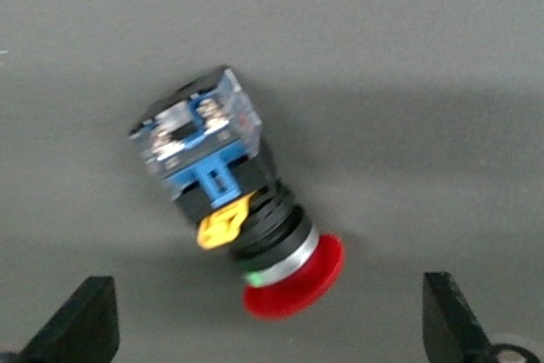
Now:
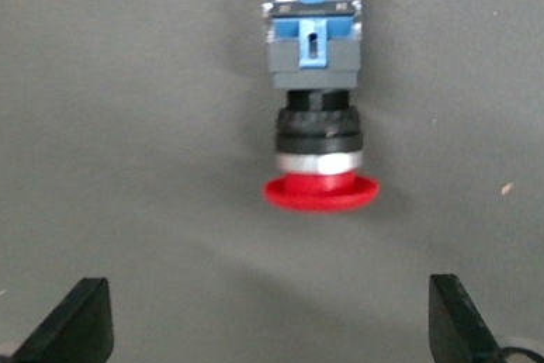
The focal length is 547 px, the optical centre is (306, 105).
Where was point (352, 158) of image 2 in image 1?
moved
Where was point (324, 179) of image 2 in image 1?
moved
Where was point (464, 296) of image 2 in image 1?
on the gripper
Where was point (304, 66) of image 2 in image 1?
moved
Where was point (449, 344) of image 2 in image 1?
on the gripper
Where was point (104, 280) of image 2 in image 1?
on the gripper
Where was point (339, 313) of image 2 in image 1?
out of view
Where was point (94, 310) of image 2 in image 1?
on the gripper
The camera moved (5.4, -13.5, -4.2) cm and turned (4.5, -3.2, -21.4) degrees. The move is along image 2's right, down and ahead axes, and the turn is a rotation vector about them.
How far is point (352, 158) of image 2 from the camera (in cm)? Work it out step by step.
Same point in image 1: it moved, so can't triangulate
Depth ≈ 17.2 cm
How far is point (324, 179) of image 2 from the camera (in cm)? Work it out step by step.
Same point in image 1: it moved, so can't triangulate
Depth ≈ 17.1 cm
